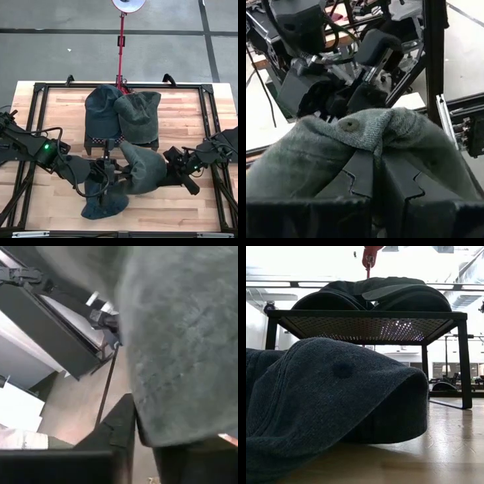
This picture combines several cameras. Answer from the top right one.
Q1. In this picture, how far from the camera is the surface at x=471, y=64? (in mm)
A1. 2366 millimeters

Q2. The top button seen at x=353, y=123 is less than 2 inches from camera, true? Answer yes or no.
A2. no

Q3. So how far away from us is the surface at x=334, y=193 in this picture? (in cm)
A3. 6.0 centimeters

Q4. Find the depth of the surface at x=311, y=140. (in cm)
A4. 10.0 centimeters

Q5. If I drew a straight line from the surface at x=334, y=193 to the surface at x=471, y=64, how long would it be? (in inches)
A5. 104.5 inches

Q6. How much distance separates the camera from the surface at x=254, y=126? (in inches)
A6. 92.8 inches

